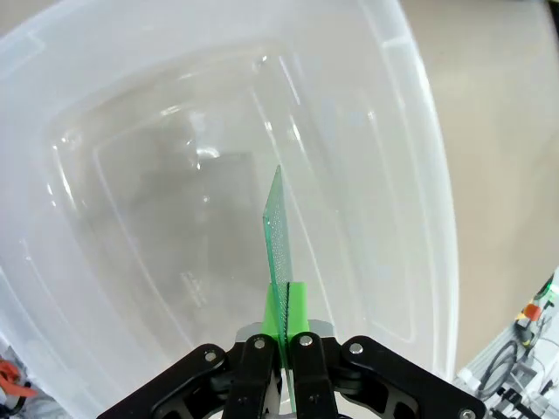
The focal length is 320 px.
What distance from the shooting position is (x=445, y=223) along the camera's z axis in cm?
15.2

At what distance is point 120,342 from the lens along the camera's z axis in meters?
0.210

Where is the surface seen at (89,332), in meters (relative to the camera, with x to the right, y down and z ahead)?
(-0.145, 0.090, 0.200)

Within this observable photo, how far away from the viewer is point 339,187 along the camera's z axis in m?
0.241

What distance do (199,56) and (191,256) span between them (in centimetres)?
13.6

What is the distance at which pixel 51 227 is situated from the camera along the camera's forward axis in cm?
17.6

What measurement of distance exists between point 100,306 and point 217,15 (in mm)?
222

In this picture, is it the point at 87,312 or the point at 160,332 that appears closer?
the point at 87,312

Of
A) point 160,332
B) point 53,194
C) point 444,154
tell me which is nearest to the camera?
point 53,194

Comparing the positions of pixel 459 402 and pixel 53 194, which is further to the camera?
pixel 53 194

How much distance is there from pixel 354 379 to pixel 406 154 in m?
0.112

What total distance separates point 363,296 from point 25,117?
30.6 cm

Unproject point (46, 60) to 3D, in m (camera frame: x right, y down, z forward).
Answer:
(-0.154, -0.102, 0.151)

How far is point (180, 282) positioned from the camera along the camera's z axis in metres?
0.216

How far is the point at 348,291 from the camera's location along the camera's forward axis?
267 mm

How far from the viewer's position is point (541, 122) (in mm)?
330

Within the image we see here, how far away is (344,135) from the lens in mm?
234

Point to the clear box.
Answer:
[419, 148]
